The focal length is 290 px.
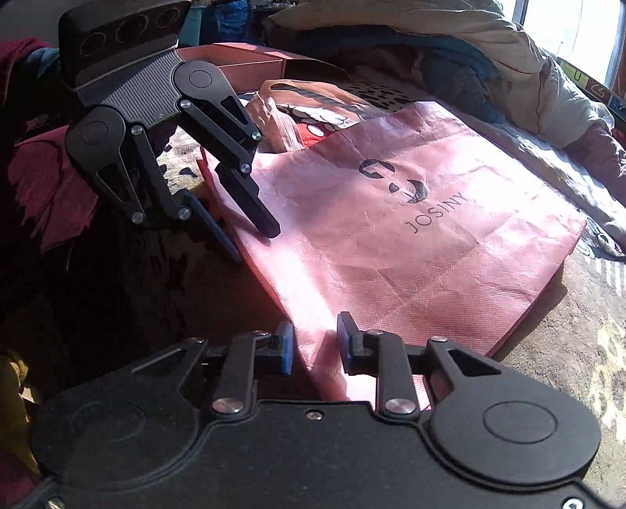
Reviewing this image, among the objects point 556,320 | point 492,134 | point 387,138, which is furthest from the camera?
point 492,134

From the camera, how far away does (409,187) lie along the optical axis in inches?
9.55

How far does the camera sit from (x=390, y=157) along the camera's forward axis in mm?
274

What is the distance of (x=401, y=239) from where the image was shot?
205mm

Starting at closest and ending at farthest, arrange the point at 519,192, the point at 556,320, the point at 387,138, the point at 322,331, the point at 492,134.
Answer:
the point at 322,331
the point at 556,320
the point at 519,192
the point at 387,138
the point at 492,134

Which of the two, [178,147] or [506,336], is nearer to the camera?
[506,336]

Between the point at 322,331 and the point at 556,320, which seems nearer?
the point at 322,331

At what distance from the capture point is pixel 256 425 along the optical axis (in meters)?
0.049

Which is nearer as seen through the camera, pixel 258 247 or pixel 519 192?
pixel 258 247

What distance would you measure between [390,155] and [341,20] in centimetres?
67.5

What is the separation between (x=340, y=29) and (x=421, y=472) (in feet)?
3.034

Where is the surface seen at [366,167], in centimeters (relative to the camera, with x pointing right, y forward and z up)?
(4.9, 26.5, 8.1)

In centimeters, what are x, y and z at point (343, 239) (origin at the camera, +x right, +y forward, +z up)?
(2.1, 21.1, 1.0)

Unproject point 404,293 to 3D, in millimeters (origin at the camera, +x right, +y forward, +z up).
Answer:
(57, 177, -26)

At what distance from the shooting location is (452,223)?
209mm

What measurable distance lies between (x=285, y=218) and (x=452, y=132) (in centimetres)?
23.1

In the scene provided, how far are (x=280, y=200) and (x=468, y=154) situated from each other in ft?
0.682

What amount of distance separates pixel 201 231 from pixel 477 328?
18.1 centimetres

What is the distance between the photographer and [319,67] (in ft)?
1.778

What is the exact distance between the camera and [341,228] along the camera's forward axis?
21.9 cm

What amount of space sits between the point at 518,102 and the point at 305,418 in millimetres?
990

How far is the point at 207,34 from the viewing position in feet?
3.736

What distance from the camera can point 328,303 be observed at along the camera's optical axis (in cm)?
16.6
